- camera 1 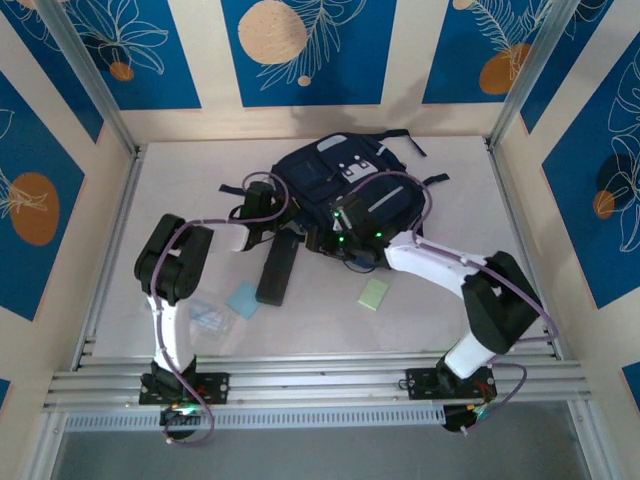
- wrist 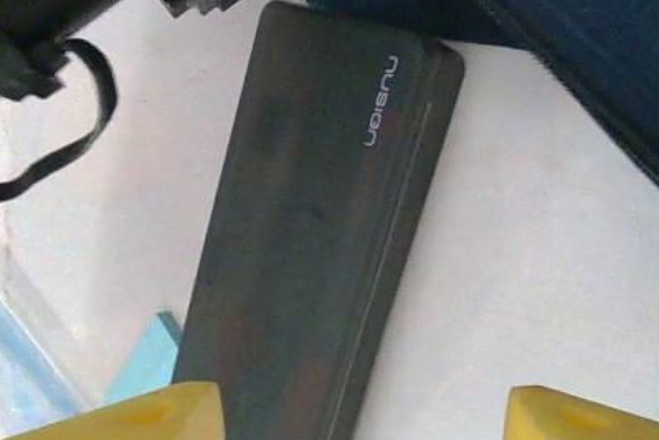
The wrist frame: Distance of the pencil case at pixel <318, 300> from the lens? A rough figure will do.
207 mm
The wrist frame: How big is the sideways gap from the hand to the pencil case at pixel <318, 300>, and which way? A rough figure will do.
left: 14 mm
